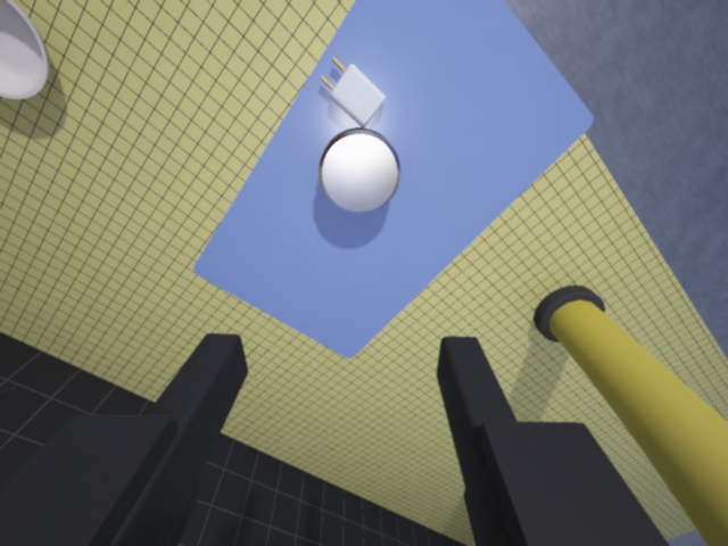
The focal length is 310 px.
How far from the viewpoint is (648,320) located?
18.55 inches

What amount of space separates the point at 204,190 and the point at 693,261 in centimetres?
173.9

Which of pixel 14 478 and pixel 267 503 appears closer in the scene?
pixel 14 478

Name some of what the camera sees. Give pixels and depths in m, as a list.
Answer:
- bowl (21, 54): 0.286 m
- charger (355, 93): 0.302 m
- can (360, 171): 0.317 m

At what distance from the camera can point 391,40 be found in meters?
0.29

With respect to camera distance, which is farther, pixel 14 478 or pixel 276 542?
pixel 276 542

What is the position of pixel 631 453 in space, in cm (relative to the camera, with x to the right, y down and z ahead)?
(55.4, 37.3, 64.4)

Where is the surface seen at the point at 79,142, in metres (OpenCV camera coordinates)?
(-0.300, -0.137, 0.328)

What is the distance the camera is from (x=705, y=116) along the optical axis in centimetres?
98.4

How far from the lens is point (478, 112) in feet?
1.07

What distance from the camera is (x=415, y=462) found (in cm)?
63.5

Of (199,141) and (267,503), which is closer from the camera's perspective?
(199,141)

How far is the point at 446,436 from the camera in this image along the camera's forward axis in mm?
595

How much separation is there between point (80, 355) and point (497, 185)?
2.079ft

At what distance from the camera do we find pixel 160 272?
405 millimetres

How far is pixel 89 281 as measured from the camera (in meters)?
0.41

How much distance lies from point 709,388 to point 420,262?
59.8 cm

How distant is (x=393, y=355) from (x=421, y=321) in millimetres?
77
